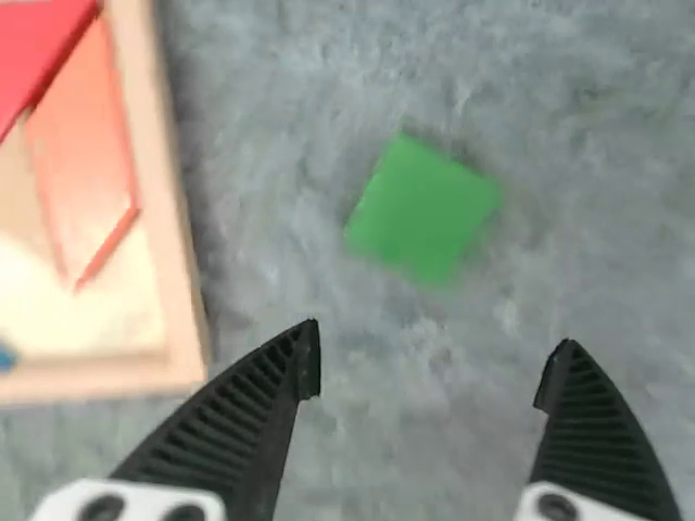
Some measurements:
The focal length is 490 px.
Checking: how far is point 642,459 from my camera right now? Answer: 3 inches.
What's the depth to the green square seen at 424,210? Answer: 6 inches.
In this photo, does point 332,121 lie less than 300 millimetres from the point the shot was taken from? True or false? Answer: True.
